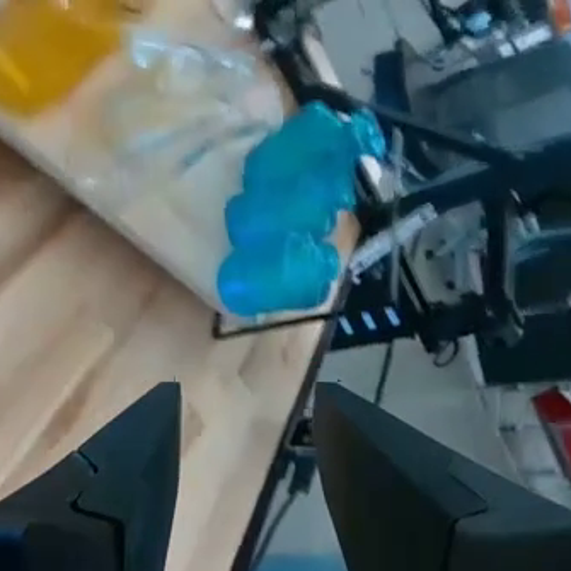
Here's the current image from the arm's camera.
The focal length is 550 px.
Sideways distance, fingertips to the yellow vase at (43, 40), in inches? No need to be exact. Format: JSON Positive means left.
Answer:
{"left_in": 4}
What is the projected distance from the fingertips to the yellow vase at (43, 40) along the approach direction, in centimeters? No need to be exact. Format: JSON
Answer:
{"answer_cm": 25}
